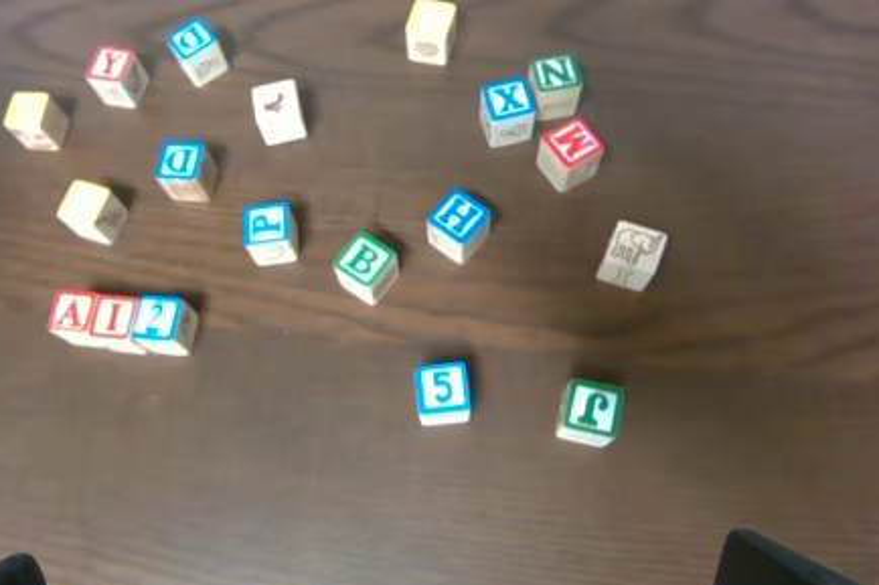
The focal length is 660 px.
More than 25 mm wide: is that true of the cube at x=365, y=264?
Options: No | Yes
Yes
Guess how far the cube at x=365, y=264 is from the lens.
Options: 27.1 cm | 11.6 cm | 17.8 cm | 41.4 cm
41.4 cm
